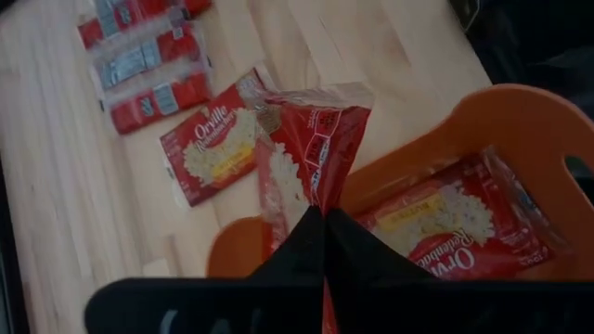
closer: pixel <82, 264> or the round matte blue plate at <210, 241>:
Not in view
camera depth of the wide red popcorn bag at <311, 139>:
5 in
